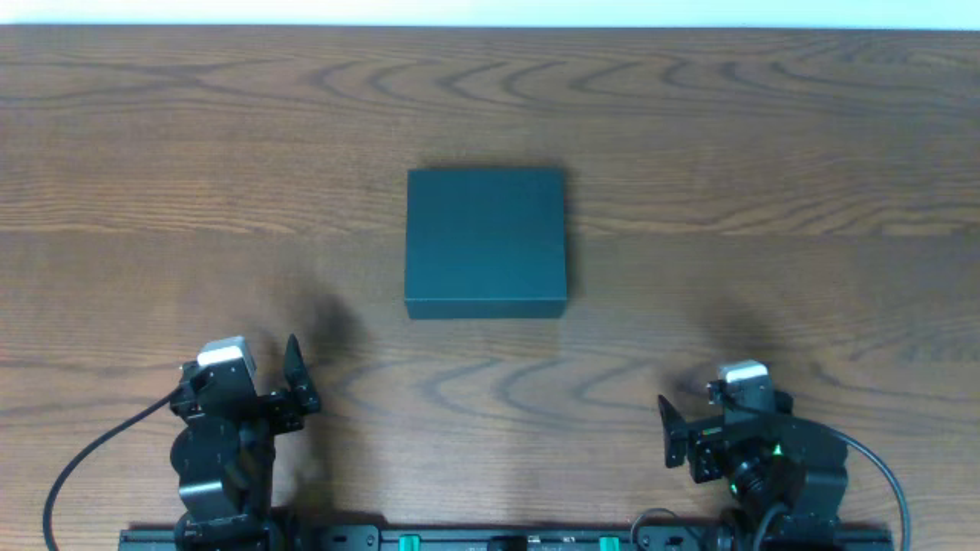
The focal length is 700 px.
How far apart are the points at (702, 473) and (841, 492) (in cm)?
17.0
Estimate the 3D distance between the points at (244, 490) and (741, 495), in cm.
46.5
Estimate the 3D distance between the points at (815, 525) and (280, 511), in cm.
50.1
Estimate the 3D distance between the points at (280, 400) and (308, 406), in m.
0.055
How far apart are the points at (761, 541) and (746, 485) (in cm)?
6.8
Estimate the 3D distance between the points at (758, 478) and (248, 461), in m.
0.472
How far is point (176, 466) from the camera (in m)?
0.575
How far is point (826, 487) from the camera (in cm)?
58.1
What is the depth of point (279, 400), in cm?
69.4
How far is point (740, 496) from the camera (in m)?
0.680
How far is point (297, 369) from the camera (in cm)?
71.1
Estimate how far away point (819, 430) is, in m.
0.621
